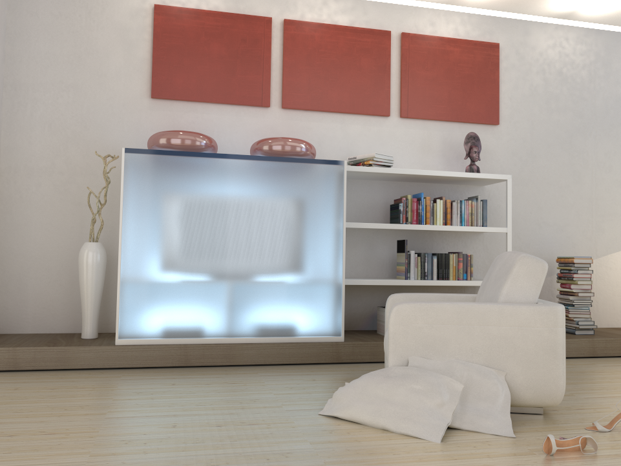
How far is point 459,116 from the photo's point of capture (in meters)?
5.41

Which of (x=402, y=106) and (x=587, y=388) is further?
(x=402, y=106)

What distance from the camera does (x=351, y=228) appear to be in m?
5.14

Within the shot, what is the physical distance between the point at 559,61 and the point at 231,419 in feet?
16.0

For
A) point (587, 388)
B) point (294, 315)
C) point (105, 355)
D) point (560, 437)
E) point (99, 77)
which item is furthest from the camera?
point (99, 77)

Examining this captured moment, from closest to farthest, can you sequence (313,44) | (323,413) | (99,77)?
(323,413) < (99,77) < (313,44)

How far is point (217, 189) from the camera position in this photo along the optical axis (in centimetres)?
421

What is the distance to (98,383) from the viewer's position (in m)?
3.53

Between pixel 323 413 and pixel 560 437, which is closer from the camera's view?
pixel 560 437

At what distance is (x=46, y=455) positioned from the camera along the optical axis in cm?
225

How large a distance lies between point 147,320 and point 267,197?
1.25 meters

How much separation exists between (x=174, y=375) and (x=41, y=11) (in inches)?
123

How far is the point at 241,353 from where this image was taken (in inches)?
164

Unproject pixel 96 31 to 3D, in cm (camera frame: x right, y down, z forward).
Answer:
(-177, -166, 470)

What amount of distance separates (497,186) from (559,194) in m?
0.68

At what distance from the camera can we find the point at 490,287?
10.9ft

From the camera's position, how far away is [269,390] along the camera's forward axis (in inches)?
135

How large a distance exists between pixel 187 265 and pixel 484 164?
303 cm

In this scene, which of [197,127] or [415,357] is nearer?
[415,357]

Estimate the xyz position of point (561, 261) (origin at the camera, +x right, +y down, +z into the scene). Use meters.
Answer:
(2.32, 0.26, 5.31)

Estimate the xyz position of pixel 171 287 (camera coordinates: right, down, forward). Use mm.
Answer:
(-997, 394, 4100)

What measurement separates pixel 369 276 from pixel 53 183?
9.12ft

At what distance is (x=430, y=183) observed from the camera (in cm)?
535
